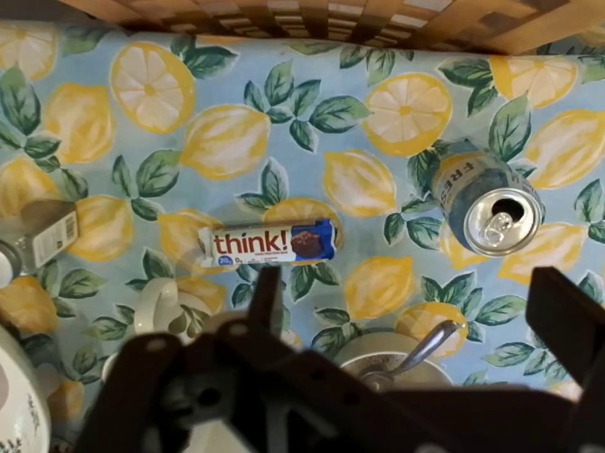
Which is at less depth: the wrapped bar at (x=268, y=243) or the can at (x=478, y=191)?
=> the can
teleop here, will the can at (x=478, y=191) fit between the pads at 11 cm open? Reply YES or NO.
=> YES
Distance between the wrapped bar at (x=268, y=243) and the can at (x=478, y=191) please
I need it in cm.
=> about 21 cm
What is the maximum extent of the can at (x=478, y=191)? I need it in cm.
=> about 9 cm
